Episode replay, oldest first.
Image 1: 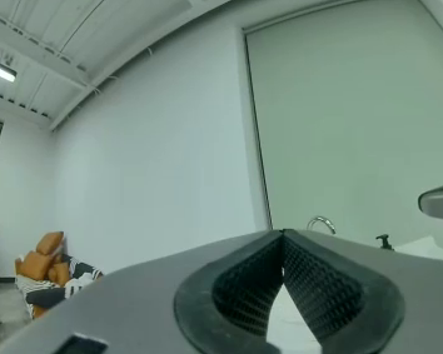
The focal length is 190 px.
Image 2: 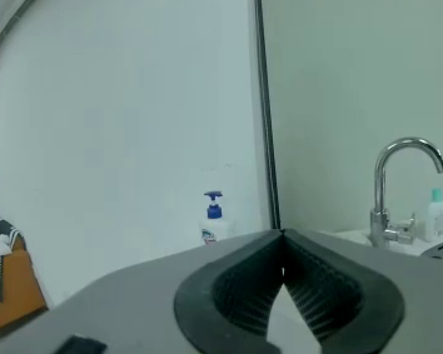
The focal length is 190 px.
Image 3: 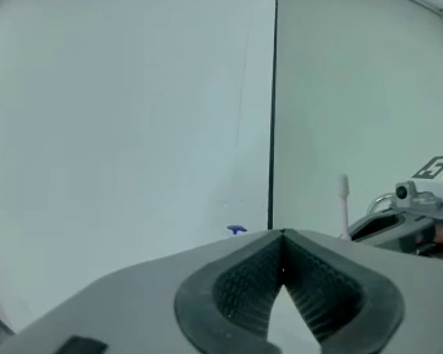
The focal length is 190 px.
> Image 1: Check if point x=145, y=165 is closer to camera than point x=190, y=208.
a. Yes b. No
b
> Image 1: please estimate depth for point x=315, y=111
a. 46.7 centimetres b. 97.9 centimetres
b
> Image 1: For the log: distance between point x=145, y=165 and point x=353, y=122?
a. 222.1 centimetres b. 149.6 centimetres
b
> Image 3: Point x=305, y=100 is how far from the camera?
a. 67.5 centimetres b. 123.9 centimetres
a
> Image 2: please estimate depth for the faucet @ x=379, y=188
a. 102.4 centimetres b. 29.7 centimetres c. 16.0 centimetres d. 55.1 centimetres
b
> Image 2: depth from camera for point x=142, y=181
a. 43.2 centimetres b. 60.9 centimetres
b
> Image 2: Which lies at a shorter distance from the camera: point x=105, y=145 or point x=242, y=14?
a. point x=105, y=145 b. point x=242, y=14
b
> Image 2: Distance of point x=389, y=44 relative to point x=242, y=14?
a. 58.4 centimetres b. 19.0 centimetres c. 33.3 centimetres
a
